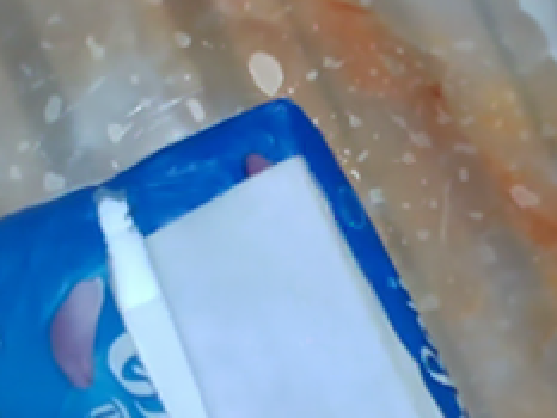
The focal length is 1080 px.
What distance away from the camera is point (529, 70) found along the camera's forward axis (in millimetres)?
283

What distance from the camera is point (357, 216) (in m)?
0.233

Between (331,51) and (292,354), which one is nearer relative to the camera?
(292,354)

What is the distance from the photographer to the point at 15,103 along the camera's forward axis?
27.6 cm

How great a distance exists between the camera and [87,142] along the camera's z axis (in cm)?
27.5

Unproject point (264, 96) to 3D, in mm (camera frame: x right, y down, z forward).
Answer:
(-4, -29, 280)

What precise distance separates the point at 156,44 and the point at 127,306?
0.314 feet

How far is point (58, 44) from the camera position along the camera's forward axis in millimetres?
279

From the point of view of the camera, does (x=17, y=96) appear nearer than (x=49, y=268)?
No

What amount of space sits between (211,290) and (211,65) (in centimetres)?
8.7

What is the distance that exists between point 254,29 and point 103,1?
0.040 meters

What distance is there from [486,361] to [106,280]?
0.353 feet

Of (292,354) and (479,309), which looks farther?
(479,309)

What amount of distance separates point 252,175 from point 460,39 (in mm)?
89

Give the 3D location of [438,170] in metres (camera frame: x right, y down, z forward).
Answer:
(0.041, -0.010, 0.278)

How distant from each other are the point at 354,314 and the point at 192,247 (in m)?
0.035

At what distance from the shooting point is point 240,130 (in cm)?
22.8

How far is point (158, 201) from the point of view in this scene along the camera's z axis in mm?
217

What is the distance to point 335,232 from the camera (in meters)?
0.223

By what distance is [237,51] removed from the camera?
28.1 cm

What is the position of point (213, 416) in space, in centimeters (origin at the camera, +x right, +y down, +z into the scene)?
(-1.2, 4.0, 20.5)
